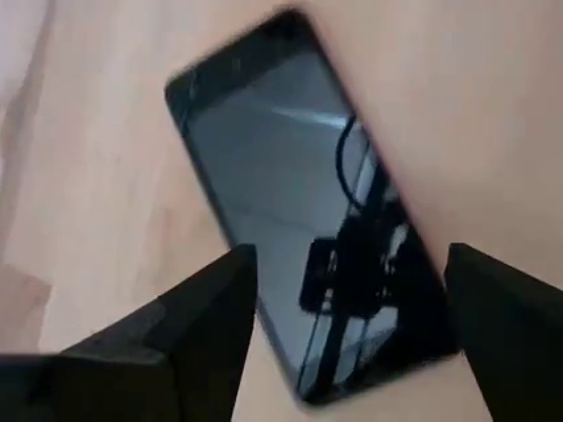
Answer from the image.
width of the black phone near 288,185: 0.07 meters.
sensor-to-black phone near 288,185 distance: 0.18 meters.
the black phone near 288,185 longest visible dimension: 0.16 meters.
